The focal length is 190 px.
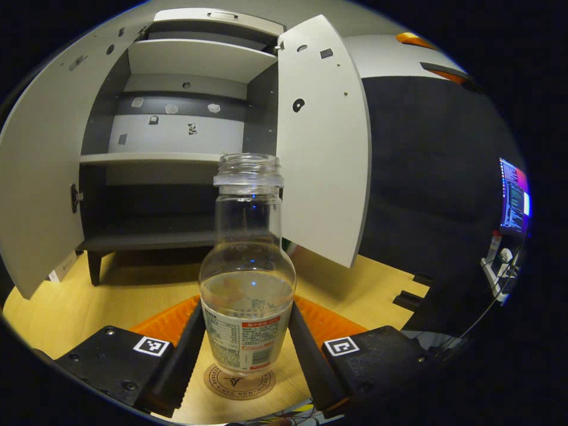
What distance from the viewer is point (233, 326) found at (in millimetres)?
91

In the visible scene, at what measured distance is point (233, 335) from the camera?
0.303 ft

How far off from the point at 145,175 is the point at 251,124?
417 mm

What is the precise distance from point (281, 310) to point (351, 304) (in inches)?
13.60

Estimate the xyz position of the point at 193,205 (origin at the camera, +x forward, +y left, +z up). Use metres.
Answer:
(0.586, 0.305, 0.032)

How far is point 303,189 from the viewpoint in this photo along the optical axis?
385mm

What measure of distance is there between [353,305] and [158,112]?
2.853ft

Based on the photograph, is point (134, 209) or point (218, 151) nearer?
point (134, 209)

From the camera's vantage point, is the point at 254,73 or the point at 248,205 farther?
the point at 254,73

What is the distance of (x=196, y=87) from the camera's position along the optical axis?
1.679 feet

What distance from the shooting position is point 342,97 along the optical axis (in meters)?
0.28

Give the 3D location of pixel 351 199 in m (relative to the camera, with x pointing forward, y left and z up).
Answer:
(0.299, -0.113, 0.026)

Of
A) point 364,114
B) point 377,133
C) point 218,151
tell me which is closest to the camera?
point 364,114

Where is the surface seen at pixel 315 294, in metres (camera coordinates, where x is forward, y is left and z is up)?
(0.398, -0.079, -0.210)

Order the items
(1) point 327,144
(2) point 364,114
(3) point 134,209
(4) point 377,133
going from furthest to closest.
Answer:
(4) point 377,133, (3) point 134,209, (1) point 327,144, (2) point 364,114

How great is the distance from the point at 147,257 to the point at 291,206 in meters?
0.45

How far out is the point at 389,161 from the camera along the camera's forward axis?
90.9cm

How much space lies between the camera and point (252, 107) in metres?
0.59

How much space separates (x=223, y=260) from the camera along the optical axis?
0.326 ft

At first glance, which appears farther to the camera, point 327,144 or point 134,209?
point 134,209

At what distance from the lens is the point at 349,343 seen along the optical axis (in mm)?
68

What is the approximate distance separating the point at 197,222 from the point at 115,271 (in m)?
0.29

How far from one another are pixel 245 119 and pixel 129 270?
70.9cm
